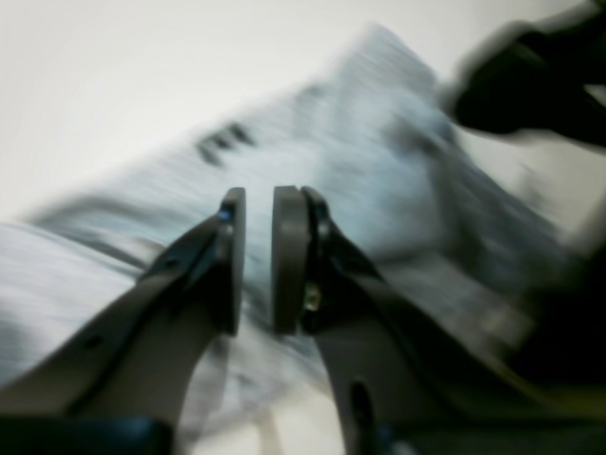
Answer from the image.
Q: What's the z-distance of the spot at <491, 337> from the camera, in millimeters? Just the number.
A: 222
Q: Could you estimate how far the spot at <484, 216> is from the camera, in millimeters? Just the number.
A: 247
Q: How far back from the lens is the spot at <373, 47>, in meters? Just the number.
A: 0.270
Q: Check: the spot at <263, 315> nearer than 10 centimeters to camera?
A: No
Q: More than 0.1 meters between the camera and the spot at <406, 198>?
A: Yes
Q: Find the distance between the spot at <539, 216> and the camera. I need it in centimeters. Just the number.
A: 25.8
